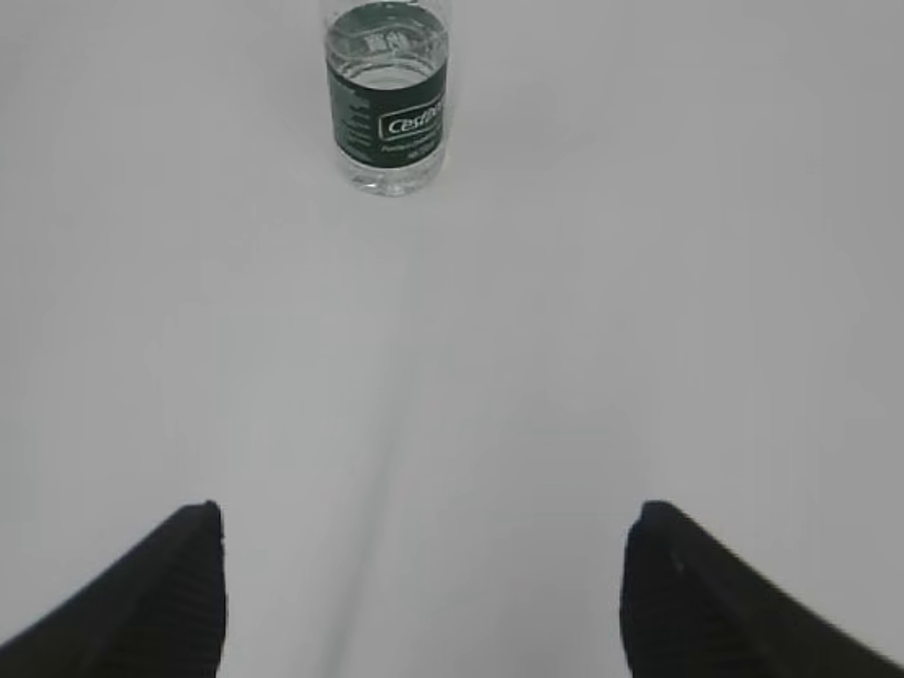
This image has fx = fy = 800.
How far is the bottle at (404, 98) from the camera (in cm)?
40.0
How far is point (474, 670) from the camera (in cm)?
33.0
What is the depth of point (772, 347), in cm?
40.9
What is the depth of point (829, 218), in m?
0.45
